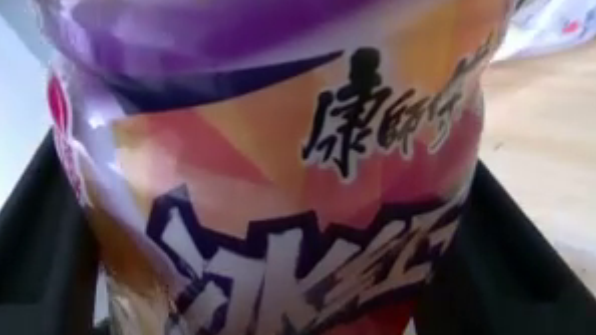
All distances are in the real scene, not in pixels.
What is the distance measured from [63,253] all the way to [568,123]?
378 mm

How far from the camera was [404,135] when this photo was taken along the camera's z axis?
75mm

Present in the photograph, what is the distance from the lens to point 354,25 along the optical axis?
0.065 m

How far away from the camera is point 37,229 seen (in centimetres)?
8.9

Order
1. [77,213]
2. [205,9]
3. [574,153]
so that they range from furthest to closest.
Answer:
[574,153]
[77,213]
[205,9]

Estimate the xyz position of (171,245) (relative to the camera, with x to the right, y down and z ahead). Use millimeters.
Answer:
(-15, 9, 78)

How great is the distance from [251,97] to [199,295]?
0.094ft

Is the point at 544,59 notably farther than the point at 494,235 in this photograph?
Yes

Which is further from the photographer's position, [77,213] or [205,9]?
[77,213]

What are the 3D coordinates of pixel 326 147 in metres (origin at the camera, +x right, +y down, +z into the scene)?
(0.003, -0.002, 0.072)

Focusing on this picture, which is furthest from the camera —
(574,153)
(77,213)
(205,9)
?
(574,153)

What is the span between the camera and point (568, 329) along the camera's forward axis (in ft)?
0.271

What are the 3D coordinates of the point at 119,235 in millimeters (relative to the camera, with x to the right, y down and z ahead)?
(-23, 9, 82)

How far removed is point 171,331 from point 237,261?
17 mm

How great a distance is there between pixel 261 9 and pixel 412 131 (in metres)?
0.023

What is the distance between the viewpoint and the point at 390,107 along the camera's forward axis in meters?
0.072

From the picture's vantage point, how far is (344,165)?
0.243 feet

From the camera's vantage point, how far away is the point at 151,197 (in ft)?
0.244

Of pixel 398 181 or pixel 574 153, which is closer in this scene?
pixel 398 181

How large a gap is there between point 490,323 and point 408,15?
3.8 centimetres

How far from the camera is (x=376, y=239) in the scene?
0.082 m

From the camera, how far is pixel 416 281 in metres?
0.092
